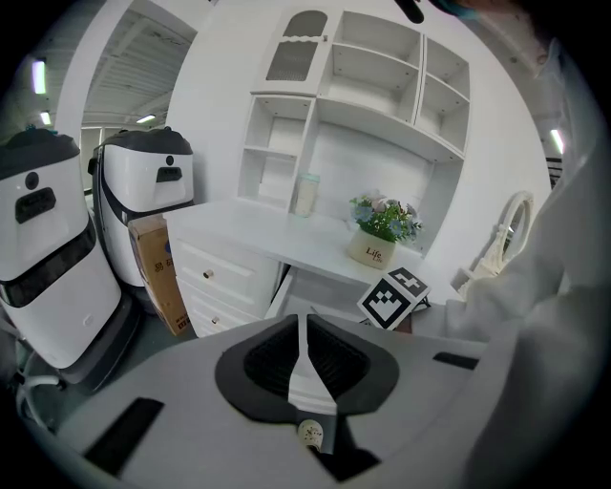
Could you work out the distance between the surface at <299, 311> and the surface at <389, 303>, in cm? about 22.0 cm
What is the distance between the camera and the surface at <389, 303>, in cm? about 17.3 cm
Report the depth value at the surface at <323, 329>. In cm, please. about 8.3 cm
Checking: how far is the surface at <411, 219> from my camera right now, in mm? about 285 mm
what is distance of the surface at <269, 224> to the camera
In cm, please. about 44.1 cm
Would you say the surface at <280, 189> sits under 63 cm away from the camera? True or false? false
